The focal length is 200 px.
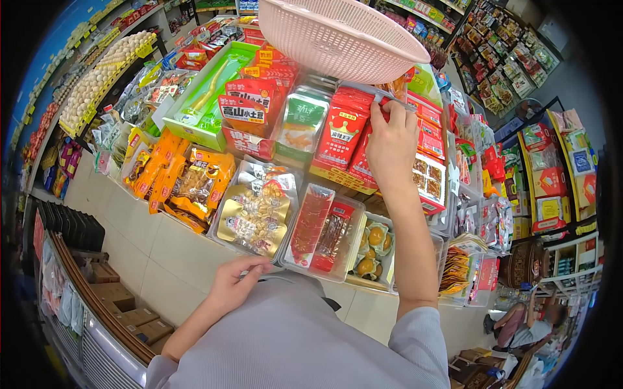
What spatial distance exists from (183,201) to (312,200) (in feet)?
1.027

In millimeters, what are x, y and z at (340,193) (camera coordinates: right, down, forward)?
(86, -7, 510)

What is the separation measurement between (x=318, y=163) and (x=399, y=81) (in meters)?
0.264

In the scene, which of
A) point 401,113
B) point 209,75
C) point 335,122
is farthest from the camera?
point 209,75

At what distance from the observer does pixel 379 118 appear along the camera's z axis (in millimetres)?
273

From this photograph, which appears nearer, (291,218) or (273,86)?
(273,86)

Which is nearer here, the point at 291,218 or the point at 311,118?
the point at 311,118

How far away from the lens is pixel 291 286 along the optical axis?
0.412 metres

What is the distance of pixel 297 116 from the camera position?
0.323m

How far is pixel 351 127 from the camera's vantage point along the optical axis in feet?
1.026

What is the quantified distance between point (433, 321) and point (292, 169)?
0.394m

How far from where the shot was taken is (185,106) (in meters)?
0.344

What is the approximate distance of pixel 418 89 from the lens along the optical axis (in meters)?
0.408

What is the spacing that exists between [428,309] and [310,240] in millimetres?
288

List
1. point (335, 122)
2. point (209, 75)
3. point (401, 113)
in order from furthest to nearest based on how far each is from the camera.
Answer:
point (209, 75) → point (335, 122) → point (401, 113)

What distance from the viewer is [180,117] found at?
0.339 m

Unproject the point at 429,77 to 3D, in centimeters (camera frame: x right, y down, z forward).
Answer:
(30.0, -29.4, 35.7)

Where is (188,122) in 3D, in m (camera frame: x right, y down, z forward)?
(-0.244, -0.152, 0.336)

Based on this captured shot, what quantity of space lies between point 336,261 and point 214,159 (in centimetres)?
40.8

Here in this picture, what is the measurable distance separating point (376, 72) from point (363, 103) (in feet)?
0.200

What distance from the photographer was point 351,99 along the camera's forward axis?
11.82 inches

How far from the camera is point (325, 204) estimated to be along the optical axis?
42.7 cm

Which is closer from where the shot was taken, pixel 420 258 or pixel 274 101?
pixel 420 258
